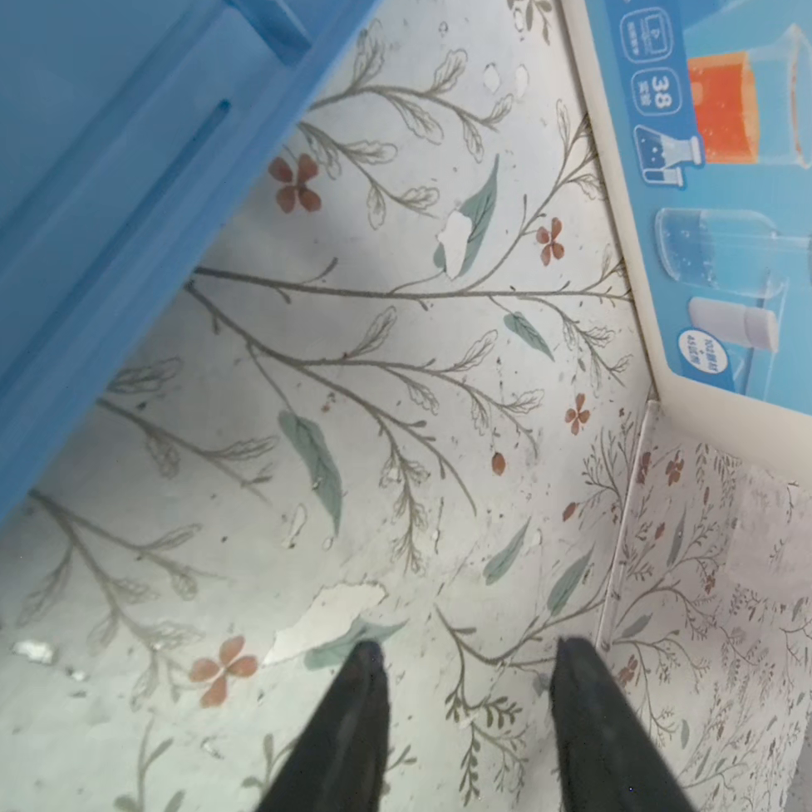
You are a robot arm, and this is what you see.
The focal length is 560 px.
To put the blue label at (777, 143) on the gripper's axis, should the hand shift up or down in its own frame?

It's up.

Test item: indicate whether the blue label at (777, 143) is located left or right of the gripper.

I'd say right.

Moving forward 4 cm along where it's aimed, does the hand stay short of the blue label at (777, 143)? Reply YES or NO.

YES

